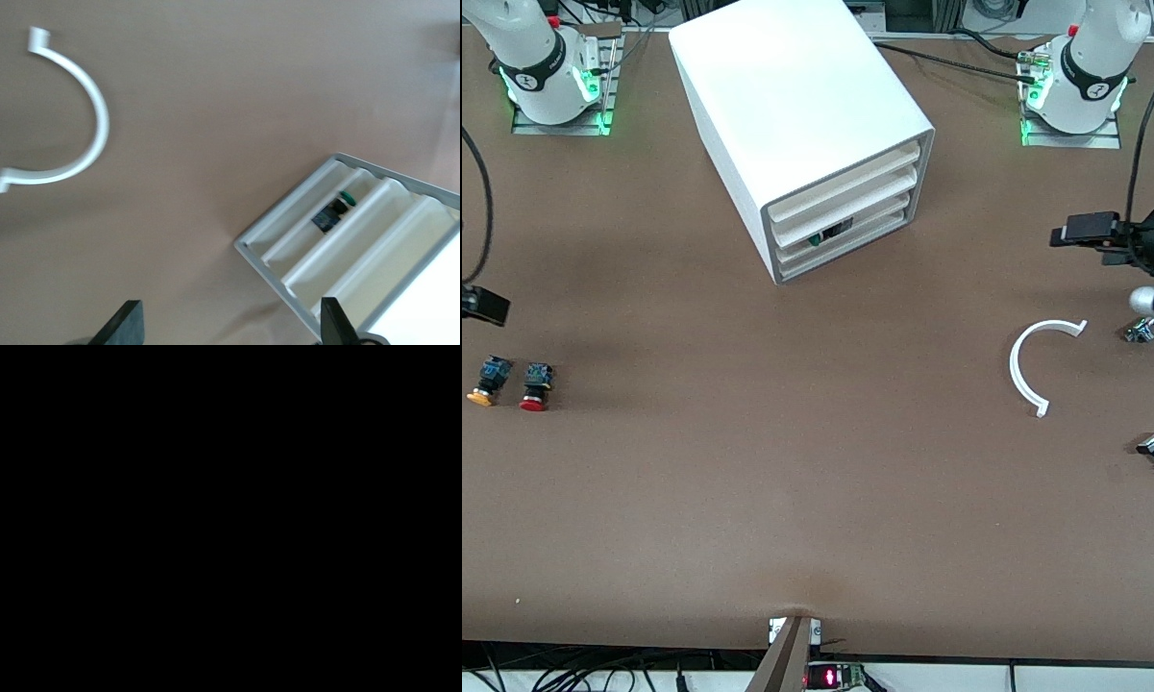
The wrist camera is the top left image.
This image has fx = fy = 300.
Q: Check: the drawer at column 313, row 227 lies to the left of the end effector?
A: no
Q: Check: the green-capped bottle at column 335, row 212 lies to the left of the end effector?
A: no
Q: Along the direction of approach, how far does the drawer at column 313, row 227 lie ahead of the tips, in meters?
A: approx. 0.365 meters
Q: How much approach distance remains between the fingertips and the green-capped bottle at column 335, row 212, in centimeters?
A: approx. 35.8 centimeters
